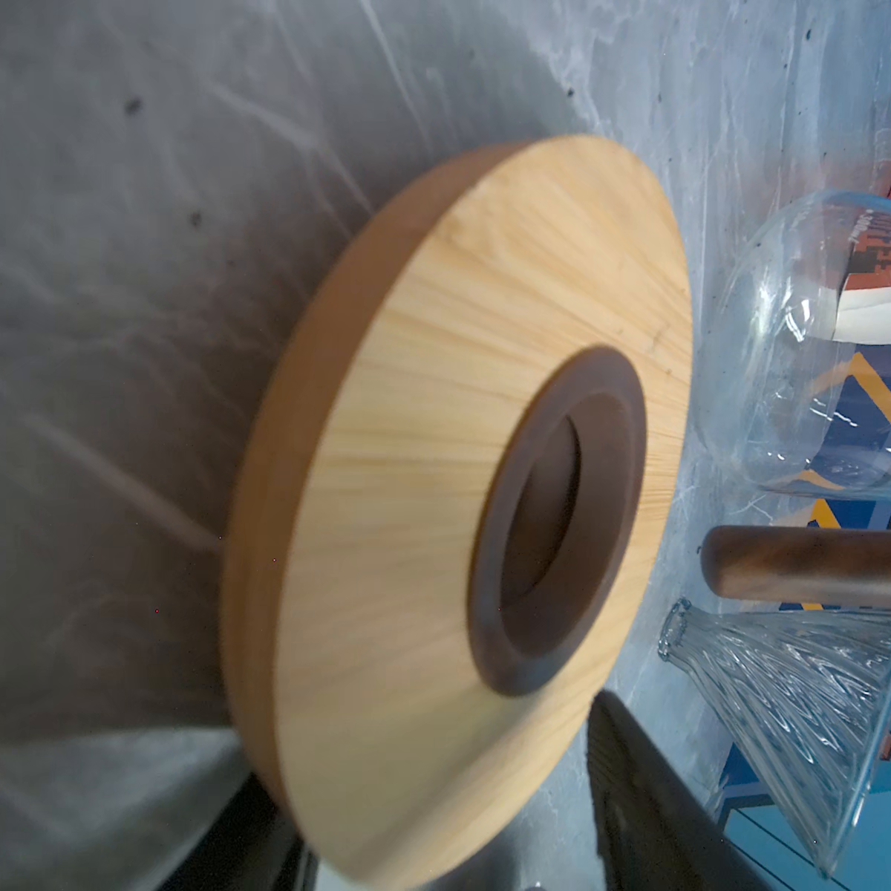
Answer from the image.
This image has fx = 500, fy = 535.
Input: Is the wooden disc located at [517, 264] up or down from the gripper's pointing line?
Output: up
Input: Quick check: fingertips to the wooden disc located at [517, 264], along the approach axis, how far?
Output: 0.6 cm
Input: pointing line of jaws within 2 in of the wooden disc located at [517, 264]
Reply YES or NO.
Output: NO
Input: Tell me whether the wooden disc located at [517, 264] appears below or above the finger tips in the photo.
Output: above
